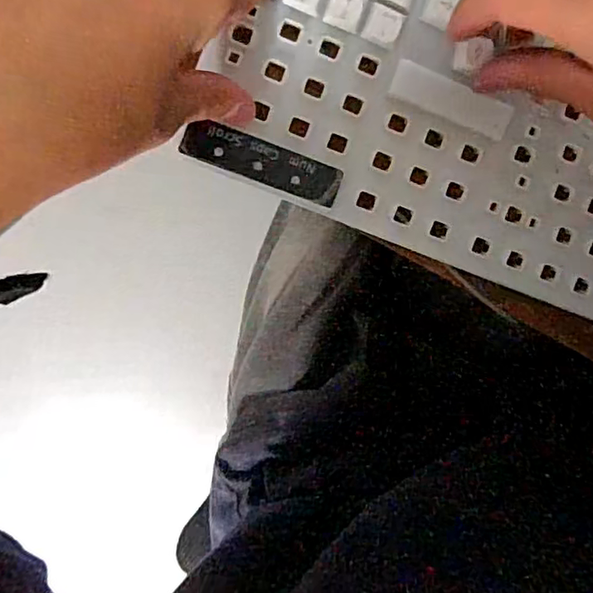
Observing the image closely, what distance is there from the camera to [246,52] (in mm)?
239

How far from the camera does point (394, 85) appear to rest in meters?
0.24

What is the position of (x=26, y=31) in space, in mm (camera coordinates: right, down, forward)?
(-62, -62, 129)

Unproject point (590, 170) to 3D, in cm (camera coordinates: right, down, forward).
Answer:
(14.4, -6.2, 25.2)

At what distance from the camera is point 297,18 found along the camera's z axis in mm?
235

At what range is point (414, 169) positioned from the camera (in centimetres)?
25.2

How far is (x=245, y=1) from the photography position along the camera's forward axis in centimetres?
22.3

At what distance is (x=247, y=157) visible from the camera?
0.25m

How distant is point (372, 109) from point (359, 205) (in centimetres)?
4.5

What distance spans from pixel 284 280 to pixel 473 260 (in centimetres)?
21.7

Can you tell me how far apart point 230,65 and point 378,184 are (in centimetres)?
8.6

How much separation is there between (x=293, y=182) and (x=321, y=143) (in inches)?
0.89

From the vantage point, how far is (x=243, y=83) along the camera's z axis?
241mm

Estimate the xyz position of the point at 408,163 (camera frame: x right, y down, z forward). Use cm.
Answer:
(5.3, -6.3, 25.1)

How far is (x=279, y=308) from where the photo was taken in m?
0.45

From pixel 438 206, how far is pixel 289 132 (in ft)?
0.26

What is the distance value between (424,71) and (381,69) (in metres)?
0.02

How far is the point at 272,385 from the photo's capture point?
1.453ft
